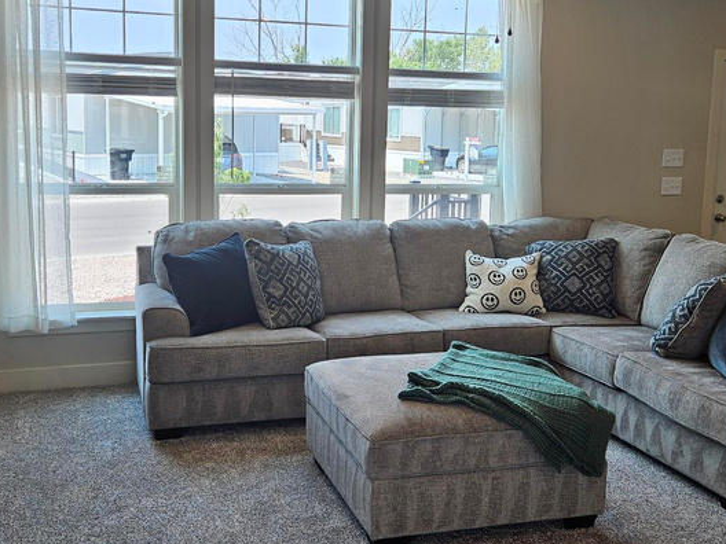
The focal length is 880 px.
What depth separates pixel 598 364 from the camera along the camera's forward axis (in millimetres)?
4200

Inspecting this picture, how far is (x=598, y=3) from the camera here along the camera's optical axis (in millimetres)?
5451

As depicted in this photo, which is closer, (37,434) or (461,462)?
(461,462)

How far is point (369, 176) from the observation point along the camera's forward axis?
207 inches

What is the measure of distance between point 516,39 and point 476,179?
902 mm

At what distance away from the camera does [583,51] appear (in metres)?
5.48

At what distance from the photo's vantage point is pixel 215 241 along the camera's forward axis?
465cm

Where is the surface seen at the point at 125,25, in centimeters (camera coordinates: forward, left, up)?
(470, 128, 134)

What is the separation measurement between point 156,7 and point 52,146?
948 mm

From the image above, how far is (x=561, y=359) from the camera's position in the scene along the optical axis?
4.52 meters

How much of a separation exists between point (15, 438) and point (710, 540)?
117 inches

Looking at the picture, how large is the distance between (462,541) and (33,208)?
106 inches

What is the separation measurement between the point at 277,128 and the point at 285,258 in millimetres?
952

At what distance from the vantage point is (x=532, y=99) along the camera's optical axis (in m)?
5.27

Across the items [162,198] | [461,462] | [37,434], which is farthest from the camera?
[162,198]

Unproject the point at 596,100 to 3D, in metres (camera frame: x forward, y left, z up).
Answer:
(5.56, -1.50, 1.10)

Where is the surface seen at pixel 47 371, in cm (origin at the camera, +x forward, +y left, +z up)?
(483, 169, -53)

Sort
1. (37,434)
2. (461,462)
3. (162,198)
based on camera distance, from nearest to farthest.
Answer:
(461,462), (37,434), (162,198)

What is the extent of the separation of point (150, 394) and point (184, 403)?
0.16m

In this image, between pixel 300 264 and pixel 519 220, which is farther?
pixel 519 220

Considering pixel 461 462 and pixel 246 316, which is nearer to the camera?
pixel 461 462

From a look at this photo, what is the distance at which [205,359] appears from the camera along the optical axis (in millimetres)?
4077

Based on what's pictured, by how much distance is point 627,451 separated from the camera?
4081mm
